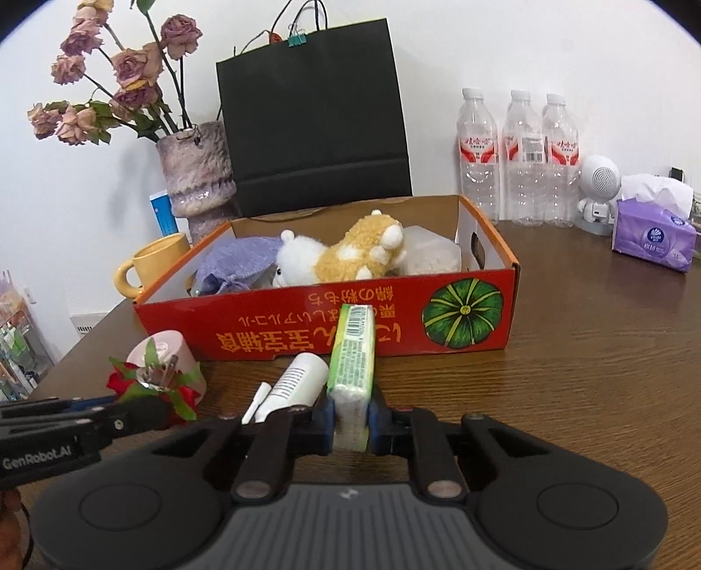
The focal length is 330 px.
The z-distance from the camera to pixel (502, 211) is 0.496 m.
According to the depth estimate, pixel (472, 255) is 0.335 m from the camera.
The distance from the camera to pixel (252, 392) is 0.245 m.
